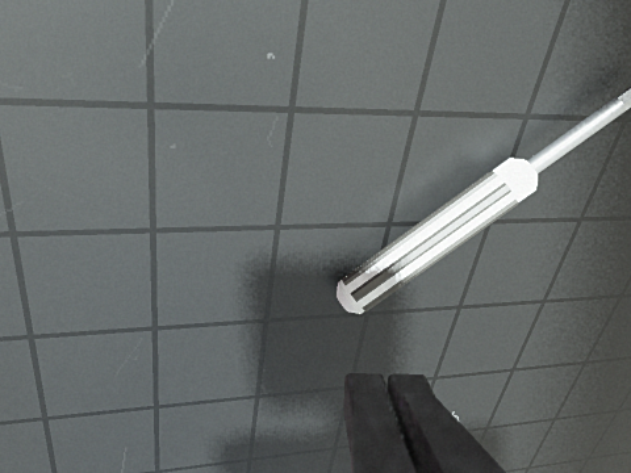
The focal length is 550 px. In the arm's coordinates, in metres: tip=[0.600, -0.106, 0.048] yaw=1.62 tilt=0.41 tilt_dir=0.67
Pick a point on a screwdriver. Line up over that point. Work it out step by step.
Screwdriver: pixel (468, 212)
Spot straight below the gripper: (295, 216)
Error right in the picture ≈ 0.053 m
Error up in the picture ≈ 0.001 m
Picture right, in the arm's axes = (cos(yaw), sin(yaw)) = (cos(1.62), sin(1.62)) = (-0.049, 0.999)
Picture up, in the arm's axes = (-sin(yaw), cos(yaw)) = (-0.999, -0.049)
Move = error right × picture right + error up × picture up = 0.053 × (-0.049, 0.999) + 0.001 × (-0.999, -0.049) = (-0.004, 0.053) m
Target = tip + move = (0.600, -0.106) + (-0.004, 0.053) = (0.596, -0.053) m
Distance to move = √((-0.004)² + 0.053²) = 0.053 m
Lined up to begin with (within 0.02 m)? 0.053 ≥ 0.02, so no
